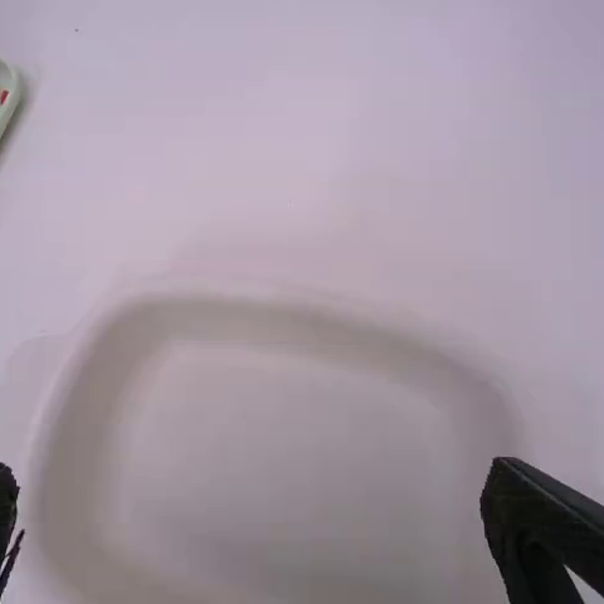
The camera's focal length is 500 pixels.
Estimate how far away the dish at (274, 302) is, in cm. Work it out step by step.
Actual span ≈ 18.5 cm
Opposite edges: (35, 447), (515, 447)
Span in pixels = 515 - 35 = 480 px
Depth = focal length · actual span / span in pixels = 500 · 18.5 / 480 = 19.3 cm
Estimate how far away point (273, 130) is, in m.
0.286
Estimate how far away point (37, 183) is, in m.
0.292
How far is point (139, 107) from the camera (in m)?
0.304
